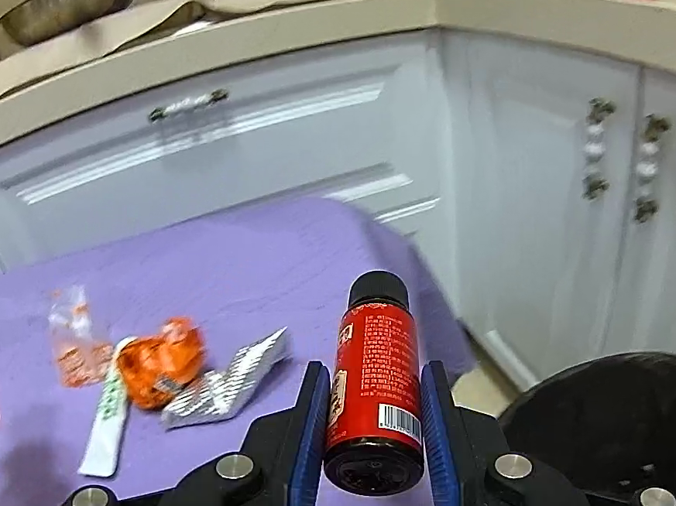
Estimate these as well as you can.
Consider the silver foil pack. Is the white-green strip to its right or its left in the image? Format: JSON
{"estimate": "left"}
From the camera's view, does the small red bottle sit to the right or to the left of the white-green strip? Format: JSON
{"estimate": "right"}
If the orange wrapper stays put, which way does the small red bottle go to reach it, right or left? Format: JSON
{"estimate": "left"}
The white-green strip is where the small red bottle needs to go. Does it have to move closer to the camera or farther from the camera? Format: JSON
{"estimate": "farther"}
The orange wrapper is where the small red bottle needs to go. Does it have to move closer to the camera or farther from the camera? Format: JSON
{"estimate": "farther"}
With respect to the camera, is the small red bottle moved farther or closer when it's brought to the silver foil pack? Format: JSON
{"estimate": "farther"}
